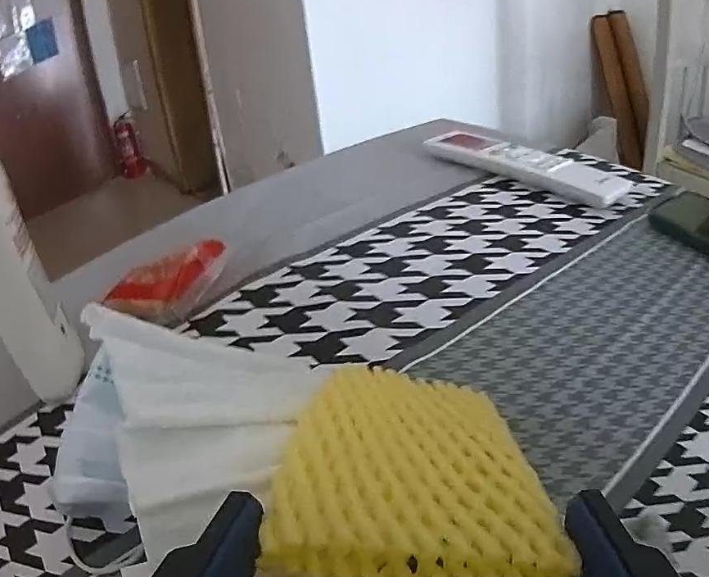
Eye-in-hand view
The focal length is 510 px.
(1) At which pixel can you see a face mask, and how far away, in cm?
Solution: (87, 450), 12.0 centimeters
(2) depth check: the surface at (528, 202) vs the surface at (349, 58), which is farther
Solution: The surface at (349, 58)
